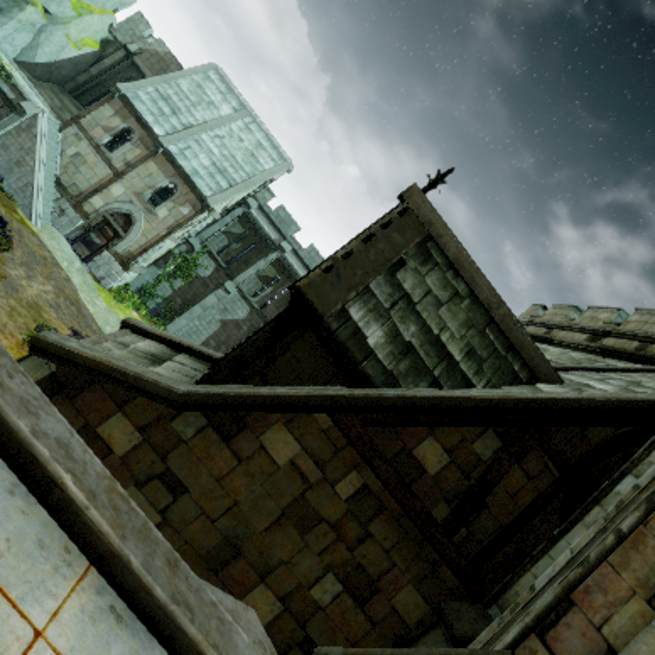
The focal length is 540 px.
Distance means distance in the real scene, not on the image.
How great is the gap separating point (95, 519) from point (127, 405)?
453cm

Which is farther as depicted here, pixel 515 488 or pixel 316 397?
pixel 515 488

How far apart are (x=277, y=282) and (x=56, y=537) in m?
33.8

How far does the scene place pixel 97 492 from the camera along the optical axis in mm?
4517

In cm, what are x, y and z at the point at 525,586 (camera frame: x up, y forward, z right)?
(-363, 788, 286)

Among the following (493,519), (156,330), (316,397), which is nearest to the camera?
(316,397)

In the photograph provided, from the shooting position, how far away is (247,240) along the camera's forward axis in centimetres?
3729

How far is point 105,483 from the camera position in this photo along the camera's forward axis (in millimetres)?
4704

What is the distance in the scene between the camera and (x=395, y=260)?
33.0ft

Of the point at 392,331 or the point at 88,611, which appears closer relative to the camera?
the point at 88,611

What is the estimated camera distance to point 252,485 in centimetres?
885

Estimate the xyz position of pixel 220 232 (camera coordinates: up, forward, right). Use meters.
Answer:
(6.63, 37.14, -7.05)

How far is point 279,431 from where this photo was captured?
8.81 meters

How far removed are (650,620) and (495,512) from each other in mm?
4638

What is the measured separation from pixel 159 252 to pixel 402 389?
1138 inches

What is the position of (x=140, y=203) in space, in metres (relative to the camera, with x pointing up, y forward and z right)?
(7.35, 32.12, -10.58)

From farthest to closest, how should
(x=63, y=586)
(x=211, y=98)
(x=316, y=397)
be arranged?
(x=211, y=98)
(x=316, y=397)
(x=63, y=586)

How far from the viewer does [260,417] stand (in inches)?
346

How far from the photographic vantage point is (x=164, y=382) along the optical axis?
850cm

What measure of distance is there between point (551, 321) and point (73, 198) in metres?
26.5

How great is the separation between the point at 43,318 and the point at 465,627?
20.5 metres

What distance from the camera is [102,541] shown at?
168 inches

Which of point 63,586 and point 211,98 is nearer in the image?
point 63,586
